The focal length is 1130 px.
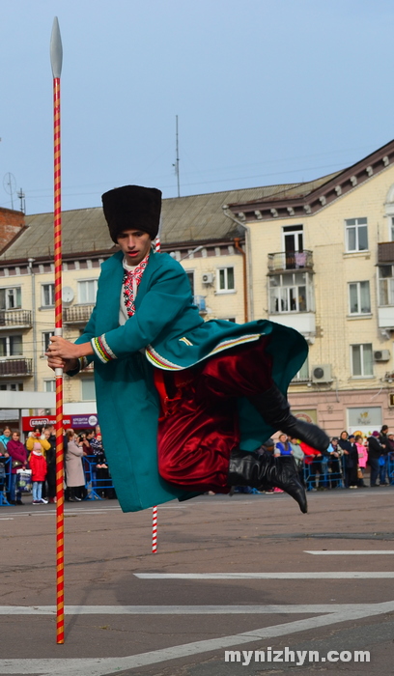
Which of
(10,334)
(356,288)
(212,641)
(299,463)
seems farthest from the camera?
(10,334)

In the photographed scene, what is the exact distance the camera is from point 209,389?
21.8 ft

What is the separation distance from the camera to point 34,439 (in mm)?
28859

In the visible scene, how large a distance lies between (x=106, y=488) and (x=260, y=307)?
32799mm

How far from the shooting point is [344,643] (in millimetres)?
6277

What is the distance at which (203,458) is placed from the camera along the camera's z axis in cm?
680

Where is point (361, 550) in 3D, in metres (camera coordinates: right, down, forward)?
(1.75, 2.26, 12.02)

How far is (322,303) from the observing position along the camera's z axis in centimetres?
5991

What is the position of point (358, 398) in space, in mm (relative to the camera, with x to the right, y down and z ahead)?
(8406, 3137, 58750)

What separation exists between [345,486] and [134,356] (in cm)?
2829

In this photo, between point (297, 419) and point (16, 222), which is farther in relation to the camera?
point (16, 222)

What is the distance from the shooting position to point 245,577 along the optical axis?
9.93 meters

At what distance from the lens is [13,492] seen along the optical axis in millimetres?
27094

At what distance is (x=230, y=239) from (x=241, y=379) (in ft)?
183

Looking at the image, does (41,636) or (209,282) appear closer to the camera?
(41,636)

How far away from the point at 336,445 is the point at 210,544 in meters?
21.0

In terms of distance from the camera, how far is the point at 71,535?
614 inches

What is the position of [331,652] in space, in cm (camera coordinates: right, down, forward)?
(72, 168, 603)

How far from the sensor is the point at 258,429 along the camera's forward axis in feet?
22.8

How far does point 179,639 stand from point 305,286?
2122 inches

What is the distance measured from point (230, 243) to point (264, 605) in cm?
5464

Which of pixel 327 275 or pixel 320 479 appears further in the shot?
pixel 327 275

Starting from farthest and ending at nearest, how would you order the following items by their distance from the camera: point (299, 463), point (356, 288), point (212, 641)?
1. point (356, 288)
2. point (299, 463)
3. point (212, 641)
